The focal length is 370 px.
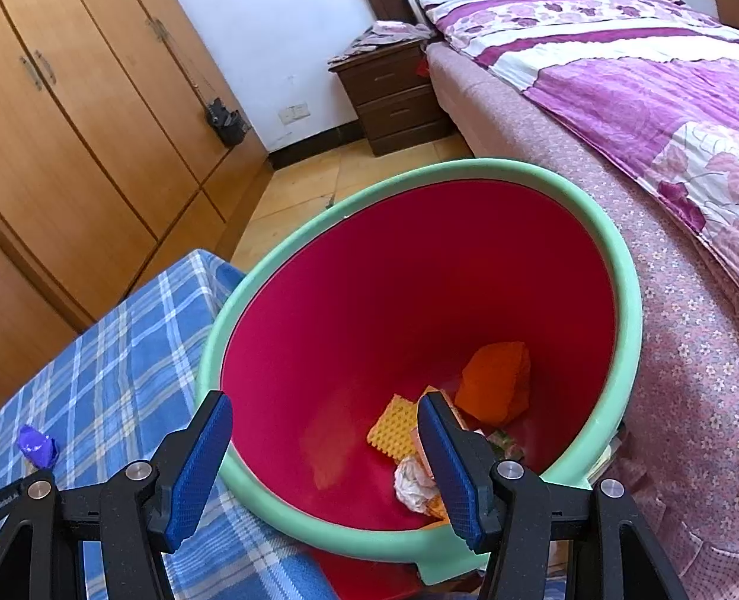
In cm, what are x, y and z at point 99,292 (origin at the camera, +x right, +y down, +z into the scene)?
(-74.8, -2.2, 82.0)

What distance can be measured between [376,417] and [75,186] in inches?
40.61

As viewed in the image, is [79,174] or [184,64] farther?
[184,64]

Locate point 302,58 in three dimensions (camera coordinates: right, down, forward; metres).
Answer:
(-0.330, -1.328, 1.674)

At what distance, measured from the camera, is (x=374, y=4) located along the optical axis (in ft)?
4.714

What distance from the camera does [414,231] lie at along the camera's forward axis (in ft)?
0.929

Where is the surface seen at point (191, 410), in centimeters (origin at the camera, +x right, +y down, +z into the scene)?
(-11.9, 7.5, 21.9)

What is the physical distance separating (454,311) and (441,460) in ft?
0.844

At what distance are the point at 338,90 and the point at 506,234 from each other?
76.80 inches

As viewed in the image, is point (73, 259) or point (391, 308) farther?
point (73, 259)

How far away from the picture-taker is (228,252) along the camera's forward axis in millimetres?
1520

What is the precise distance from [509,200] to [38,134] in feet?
3.768

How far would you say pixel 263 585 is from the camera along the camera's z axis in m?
0.124

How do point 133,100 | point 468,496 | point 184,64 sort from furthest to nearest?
point 184,64, point 133,100, point 468,496

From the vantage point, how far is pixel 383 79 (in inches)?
57.77

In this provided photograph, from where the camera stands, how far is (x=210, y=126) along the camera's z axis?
4.935 ft

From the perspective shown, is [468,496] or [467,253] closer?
[468,496]

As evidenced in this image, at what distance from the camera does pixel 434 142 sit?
1676 millimetres

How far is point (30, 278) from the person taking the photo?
642 millimetres

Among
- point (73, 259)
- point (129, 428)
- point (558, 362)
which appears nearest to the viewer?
point (129, 428)

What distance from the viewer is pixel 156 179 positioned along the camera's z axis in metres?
1.111

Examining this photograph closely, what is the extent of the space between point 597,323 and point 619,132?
0.373 metres

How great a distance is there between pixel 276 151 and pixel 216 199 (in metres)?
0.763
